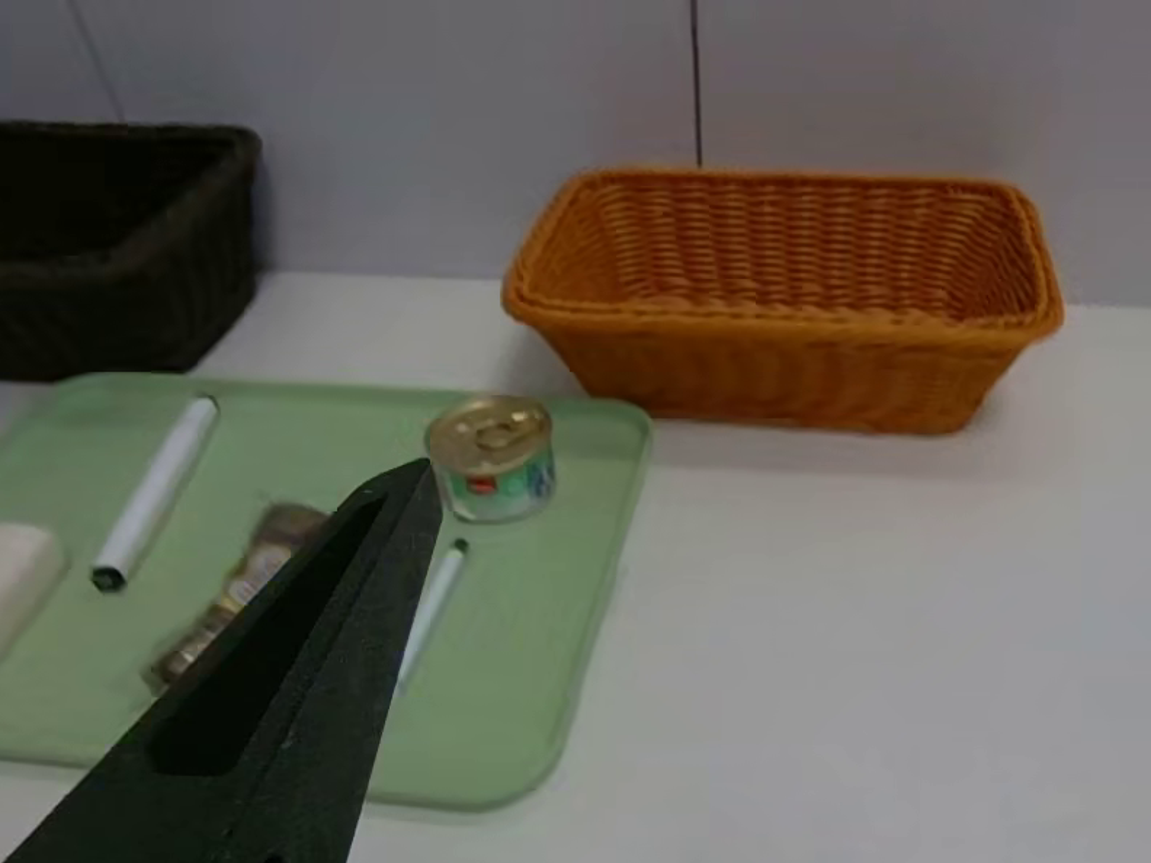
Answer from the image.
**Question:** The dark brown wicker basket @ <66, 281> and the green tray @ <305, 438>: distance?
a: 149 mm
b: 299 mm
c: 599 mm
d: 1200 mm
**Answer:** a

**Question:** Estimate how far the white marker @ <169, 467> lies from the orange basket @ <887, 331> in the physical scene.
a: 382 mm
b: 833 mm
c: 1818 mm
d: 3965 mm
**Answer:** a

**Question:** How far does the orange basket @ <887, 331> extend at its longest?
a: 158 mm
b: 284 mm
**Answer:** b

